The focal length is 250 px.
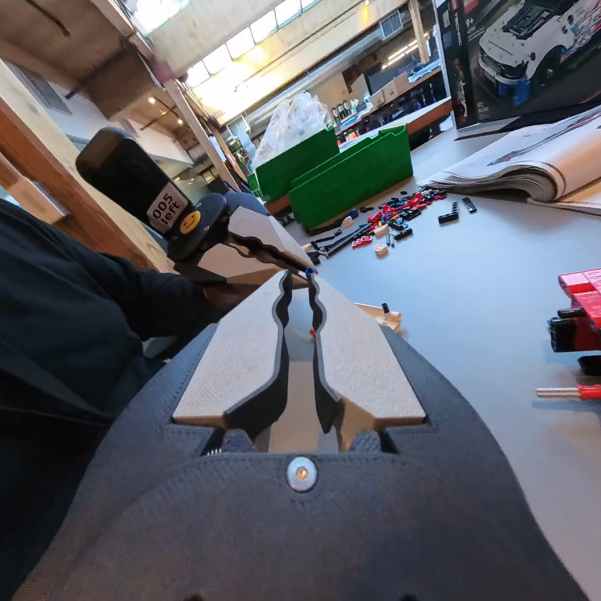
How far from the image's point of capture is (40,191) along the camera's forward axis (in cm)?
69.1

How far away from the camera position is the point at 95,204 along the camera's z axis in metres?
0.77

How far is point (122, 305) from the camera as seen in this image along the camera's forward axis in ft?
1.28

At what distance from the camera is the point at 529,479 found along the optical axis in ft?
0.38

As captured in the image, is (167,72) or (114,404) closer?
(114,404)

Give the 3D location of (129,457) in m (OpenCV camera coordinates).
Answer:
(-0.038, 0.035, 0.056)

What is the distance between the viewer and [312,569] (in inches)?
1.53

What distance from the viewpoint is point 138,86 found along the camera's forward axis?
4090 mm

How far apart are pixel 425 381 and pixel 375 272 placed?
0.862 feet

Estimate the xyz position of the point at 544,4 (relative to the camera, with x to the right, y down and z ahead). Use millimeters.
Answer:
(391, -474, 403)

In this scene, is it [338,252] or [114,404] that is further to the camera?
[338,252]

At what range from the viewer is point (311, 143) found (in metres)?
0.76

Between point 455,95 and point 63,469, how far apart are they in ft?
3.22

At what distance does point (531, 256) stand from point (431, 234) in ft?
0.41

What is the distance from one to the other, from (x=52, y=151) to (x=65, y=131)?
372.6 cm

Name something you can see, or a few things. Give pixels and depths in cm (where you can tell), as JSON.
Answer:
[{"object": "grey axle", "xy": [559, 392], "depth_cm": 12.1}, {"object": "blue pin", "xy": [310, 270]}]

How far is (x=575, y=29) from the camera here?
1.259 feet

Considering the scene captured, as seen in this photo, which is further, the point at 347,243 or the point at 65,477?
the point at 347,243
